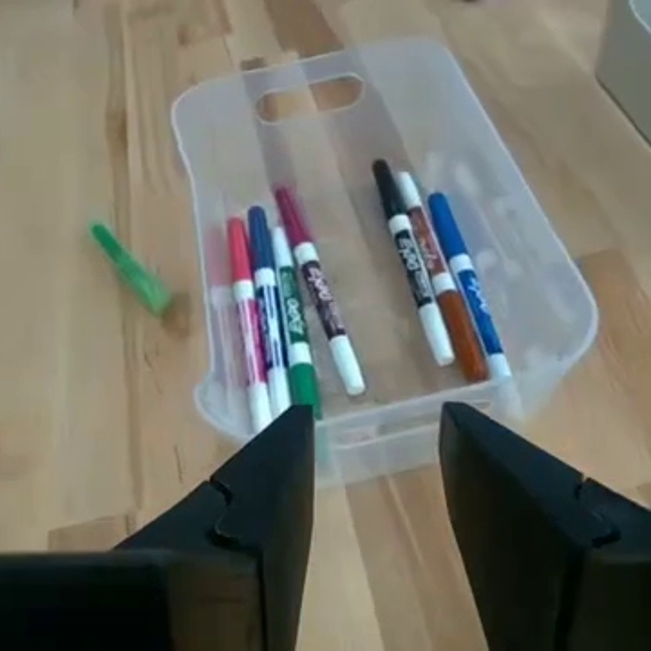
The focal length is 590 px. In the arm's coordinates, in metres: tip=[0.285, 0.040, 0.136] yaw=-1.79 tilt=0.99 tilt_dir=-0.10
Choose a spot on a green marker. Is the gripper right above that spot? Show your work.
Green marker: pixel (132, 273)
Where the gripper would land: (418, 588)
Gap right in the picture ≈ -0.144 m
Gap up in the picture ≈ 0.164 m
Picture right, in the arm's axes = (cos(yaw), sin(yaw)) = (cos(-1.79), sin(-1.79)) = (-0.217, -0.976)
Picture up, in the arm's axes = (-sin(yaw), cos(yaw)) = (0.976, -0.217)
Move = gap right × picture right + gap up × picture up = -0.144 × (-0.217, -0.976) + 0.164 × (0.976, -0.217) = (0.191, 0.105) m
Target = tip + move = (0.285, 0.040) + (0.191, 0.105) = (0.476, 0.145) m
Distance to move = √(0.191² + 0.105²) = 0.218 m
Lined up (within 0.02 m)? 0.218 ≥ 0.02, so no
